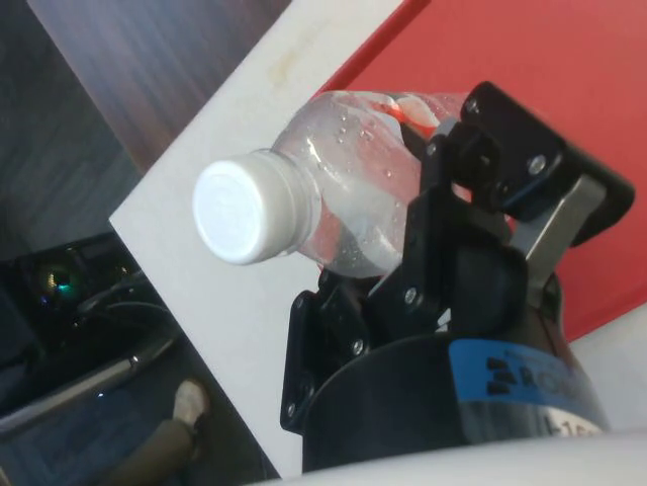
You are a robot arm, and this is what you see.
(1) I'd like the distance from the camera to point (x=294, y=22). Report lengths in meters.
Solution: 0.498
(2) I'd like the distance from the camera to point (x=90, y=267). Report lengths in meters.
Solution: 1.506
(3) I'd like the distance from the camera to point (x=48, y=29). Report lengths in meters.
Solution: 0.666
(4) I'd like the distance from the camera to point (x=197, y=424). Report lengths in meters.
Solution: 1.807
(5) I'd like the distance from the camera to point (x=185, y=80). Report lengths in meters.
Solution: 0.588
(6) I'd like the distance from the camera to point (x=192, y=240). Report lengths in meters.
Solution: 0.606
